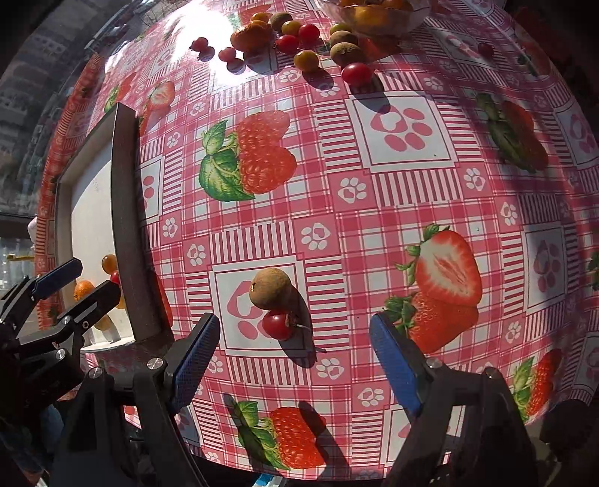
Work out how much farther point (289, 352) lies from the camera than the round brown longan located at (270, 289) does. Answer in centimeters. Format: JSON -> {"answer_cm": 2.1}
From where this photo was taken, how far away is the tray located at (127, 224)? Answer in centimeters. Format: JSON -> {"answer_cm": 18.2}
depth of the small red cherry tomato located at (277, 324)
Answer in centimeters. Format: JSON -> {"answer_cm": 14.1}
Farther one, the counter located at (404, 194) or point (227, 127)? Format: JSON -> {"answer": "point (227, 127)"}
Which has more distance from the camera: point (160, 192) or point (310, 248)? Format: JSON -> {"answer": "point (160, 192)"}
